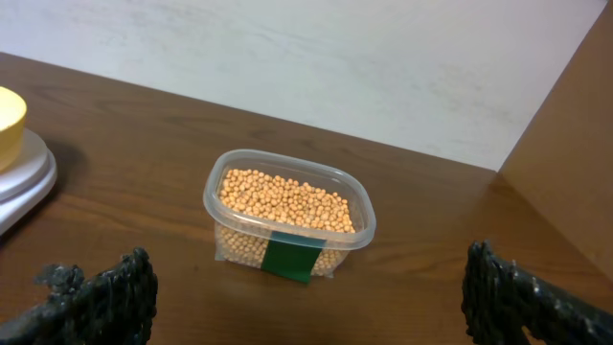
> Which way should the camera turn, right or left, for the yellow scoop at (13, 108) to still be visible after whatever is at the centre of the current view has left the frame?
left
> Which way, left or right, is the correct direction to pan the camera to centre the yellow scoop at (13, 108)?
left
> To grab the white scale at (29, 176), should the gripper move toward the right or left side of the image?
left
